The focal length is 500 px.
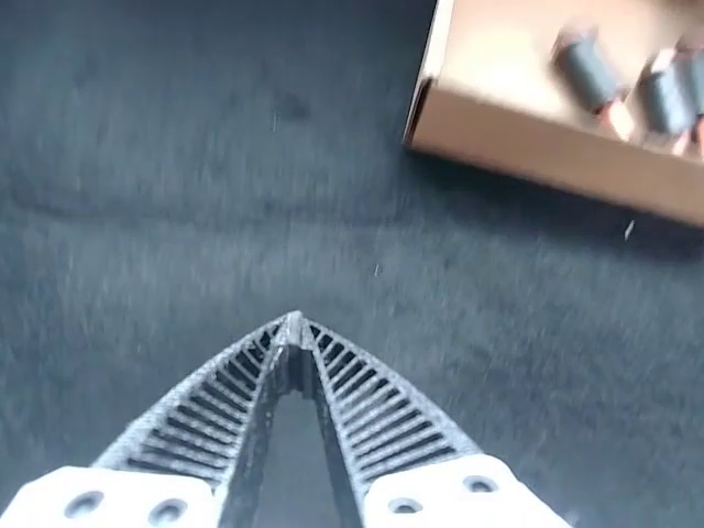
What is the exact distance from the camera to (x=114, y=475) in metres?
0.076

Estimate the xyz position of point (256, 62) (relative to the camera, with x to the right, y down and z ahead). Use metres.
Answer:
(-0.036, -0.081, 0.209)

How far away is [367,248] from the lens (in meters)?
0.186

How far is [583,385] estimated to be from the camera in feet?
0.581

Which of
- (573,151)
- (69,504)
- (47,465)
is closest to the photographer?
(69,504)

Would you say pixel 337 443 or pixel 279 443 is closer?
pixel 337 443

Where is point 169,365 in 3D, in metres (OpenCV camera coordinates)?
(-0.055, 0.035, 0.160)

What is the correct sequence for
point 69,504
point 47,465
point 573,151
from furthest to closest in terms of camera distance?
point 573,151 > point 47,465 > point 69,504

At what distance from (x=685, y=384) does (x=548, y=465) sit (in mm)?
65

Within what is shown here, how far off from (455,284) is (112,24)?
0.172m

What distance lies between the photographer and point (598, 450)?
169 mm

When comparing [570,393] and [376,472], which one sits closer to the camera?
[376,472]

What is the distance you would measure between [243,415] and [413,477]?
1.31 inches

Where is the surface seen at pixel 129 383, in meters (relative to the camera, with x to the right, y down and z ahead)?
(-0.066, 0.040, 0.156)

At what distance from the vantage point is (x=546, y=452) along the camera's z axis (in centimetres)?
16.5

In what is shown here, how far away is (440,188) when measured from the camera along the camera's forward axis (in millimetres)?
202

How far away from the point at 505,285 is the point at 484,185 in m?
0.044

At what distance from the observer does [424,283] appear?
0.605 feet

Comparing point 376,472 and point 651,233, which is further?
point 651,233

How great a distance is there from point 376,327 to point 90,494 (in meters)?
0.113

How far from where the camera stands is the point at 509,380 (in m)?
0.174

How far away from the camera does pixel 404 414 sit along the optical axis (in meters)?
0.093

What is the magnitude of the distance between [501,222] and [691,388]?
0.298 feet
